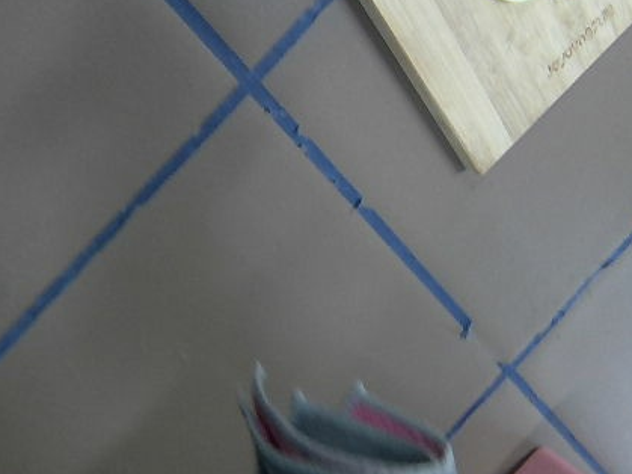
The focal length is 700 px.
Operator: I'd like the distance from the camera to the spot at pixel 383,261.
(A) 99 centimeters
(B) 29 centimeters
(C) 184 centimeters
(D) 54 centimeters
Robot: (D)
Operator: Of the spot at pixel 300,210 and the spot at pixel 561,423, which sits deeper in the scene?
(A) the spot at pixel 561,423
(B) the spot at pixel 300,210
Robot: (A)
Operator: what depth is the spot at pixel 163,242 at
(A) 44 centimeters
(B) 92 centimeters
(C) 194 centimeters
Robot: (A)
